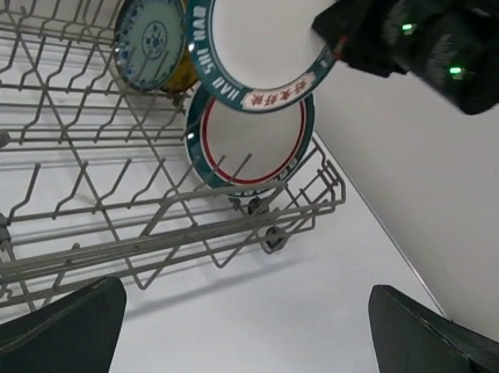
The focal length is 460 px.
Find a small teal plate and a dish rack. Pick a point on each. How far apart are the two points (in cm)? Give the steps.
Small teal plate: at (240, 148), depth ≈ 58.0 cm
Dish rack: at (44, 177), depth ≈ 51.8 cm
Difference in the image plane ≈ 22.6 cm
Depth difference = 58.0 − 51.8 = 6.2 cm
Straight-line distance = √(difference in the image plane² + depth difference²) = √(22.6² + 6.2²) = 23.4 cm
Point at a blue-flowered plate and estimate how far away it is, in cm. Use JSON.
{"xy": [150, 26], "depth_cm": 64.2}
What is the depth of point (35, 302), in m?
0.44
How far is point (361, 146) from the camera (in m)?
0.98
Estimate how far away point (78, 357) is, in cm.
11.5
